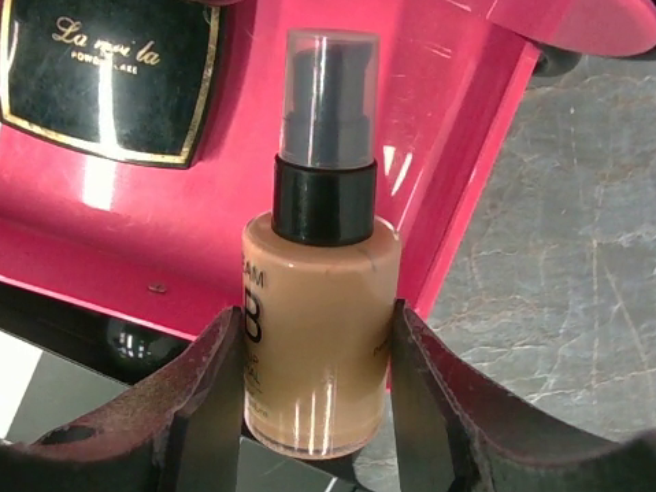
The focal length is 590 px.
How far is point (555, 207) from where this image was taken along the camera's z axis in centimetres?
22.4

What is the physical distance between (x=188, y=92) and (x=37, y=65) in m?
0.045

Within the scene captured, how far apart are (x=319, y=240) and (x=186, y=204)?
101 millimetres

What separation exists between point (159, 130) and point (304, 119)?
82 mm

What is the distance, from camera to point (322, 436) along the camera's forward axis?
0.133 meters

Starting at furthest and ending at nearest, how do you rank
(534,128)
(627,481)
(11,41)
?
(534,128) → (11,41) → (627,481)

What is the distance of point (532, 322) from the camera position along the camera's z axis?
23.4 centimetres

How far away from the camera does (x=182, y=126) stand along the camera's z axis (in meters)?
0.184

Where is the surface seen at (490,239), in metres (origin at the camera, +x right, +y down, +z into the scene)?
(0.062, -0.003, 0.226)

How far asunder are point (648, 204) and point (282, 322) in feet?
0.554

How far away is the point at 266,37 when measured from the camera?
199 millimetres

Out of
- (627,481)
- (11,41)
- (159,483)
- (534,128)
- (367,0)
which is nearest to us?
(627,481)

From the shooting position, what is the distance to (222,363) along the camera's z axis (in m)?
0.104

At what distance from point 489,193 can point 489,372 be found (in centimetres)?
7.2

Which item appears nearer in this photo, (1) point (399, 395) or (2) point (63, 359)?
(1) point (399, 395)

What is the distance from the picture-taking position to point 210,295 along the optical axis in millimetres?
208

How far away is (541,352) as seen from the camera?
237mm

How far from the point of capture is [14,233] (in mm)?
201

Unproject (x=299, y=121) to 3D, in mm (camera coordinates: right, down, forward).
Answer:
(-6, -25, 118)

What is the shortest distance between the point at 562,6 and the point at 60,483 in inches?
4.69

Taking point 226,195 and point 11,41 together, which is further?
point 226,195

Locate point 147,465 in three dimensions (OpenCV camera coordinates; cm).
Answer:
(-1.9, 2.3, 6.0)

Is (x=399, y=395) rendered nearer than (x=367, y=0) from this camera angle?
Yes
